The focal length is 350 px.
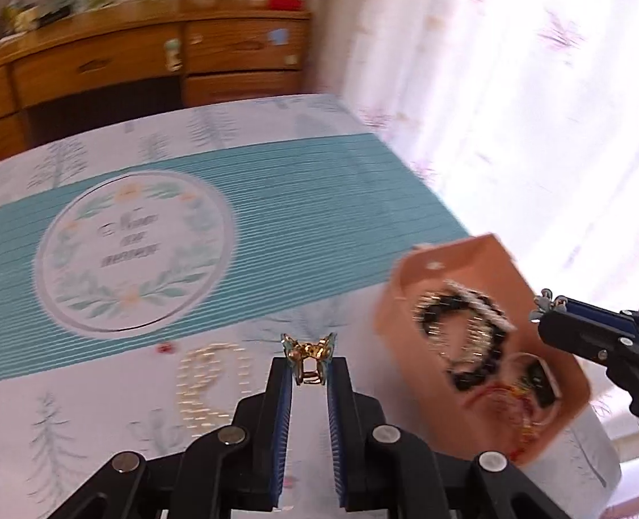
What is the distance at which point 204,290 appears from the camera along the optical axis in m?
0.264

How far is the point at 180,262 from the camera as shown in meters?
0.278

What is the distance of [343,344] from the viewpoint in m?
0.254

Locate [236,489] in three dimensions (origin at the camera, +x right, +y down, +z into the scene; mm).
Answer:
(-18, 51, 63)

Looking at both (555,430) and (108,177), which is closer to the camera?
(555,430)

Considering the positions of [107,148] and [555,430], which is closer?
[555,430]

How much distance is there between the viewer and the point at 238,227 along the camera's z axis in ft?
1.027

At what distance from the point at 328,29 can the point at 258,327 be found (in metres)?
0.787

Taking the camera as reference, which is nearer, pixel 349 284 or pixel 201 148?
pixel 349 284

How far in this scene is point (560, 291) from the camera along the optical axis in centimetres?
34.9

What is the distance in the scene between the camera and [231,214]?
322 millimetres

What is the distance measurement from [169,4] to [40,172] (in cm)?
85.7

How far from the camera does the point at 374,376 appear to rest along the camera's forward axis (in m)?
0.240

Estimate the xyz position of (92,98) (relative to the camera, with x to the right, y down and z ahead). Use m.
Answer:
(-0.613, -0.448, 0.730)

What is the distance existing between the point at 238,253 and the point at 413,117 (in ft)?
1.398

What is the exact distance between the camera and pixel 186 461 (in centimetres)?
6.5

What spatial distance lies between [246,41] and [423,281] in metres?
0.825

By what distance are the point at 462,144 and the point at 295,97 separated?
26.5cm

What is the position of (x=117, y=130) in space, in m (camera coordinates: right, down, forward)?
(-0.275, -0.180, 0.398)

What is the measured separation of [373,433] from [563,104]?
0.415 meters

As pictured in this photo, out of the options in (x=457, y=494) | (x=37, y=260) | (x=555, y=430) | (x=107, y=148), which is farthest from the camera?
(x=107, y=148)

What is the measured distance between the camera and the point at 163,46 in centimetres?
71.0

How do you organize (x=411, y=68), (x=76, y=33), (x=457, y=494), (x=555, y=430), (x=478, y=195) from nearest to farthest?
(x=457, y=494) → (x=555, y=430) → (x=478, y=195) → (x=411, y=68) → (x=76, y=33)
